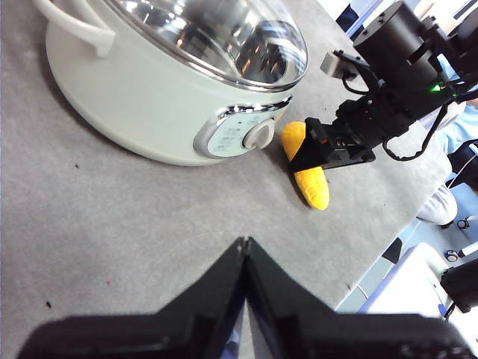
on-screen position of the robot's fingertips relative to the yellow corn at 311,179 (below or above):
Below.
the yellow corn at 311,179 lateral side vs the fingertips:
Right.
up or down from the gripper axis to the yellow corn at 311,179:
Down.
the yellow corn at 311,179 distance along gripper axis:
31.6 centimeters.
